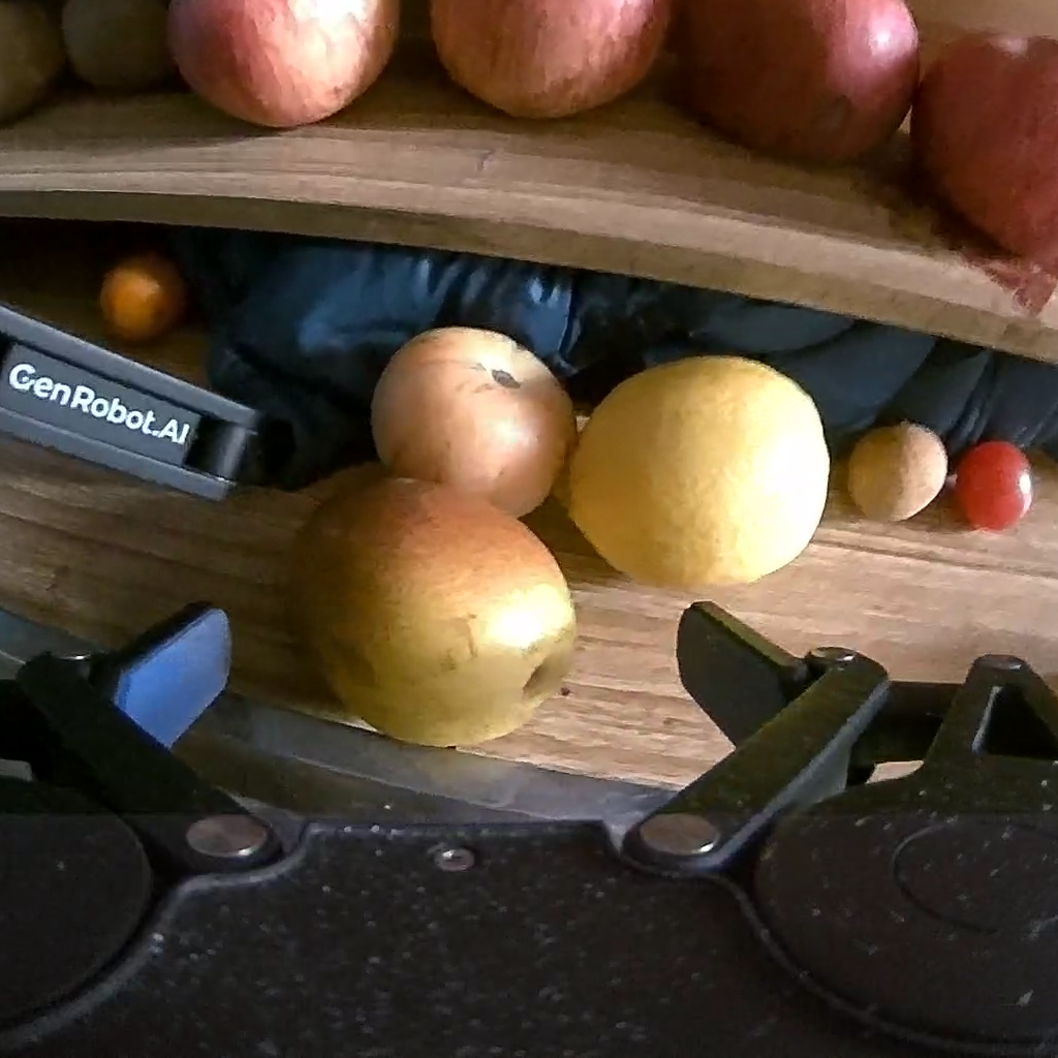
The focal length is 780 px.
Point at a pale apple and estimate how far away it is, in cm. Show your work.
Location: (472, 418)
Opposite edges: (378, 380), (568, 446)
Span in pixels = sqrt((568 - 378)^2 + (446 - 380)^2) = 201 px
True span ≈ 4.9 cm
Distance = focal length * true span / span in pixels = 780 * 4.9 / 201 = 19.0 cm
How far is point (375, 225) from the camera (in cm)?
19.2
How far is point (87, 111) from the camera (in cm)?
23.6
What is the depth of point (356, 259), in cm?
20.1
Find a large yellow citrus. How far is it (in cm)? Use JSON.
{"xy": [699, 470], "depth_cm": 15.7}
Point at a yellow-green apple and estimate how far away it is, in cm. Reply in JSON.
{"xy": [436, 610], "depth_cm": 13.9}
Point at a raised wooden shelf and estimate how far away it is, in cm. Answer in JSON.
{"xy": [550, 191], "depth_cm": 18.6}
